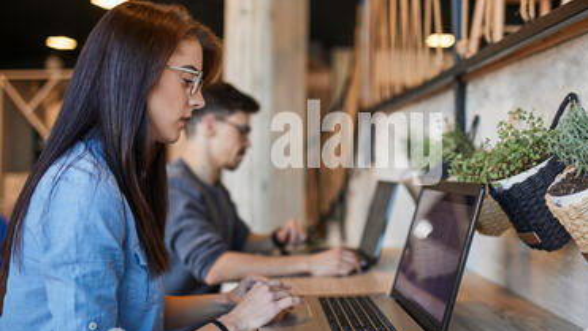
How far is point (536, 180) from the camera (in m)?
0.927
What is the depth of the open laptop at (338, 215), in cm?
186.6
